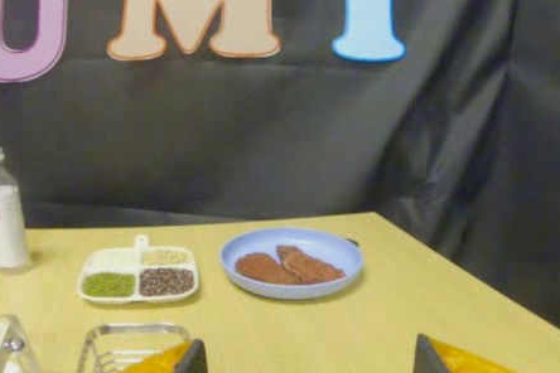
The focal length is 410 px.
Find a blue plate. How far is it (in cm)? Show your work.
Position in the image: (324, 245)
Edge pixels: (222, 263), (362, 263)
Apparent size = 362 − 222 = 140 px
Physical size ≈ 20.8 cm
Depth = focal length × physical size / apparent size = 410 × 20.8 / 140 = 60.9 cm
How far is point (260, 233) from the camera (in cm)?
67.8
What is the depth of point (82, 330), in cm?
39.0
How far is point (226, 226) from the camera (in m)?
0.76
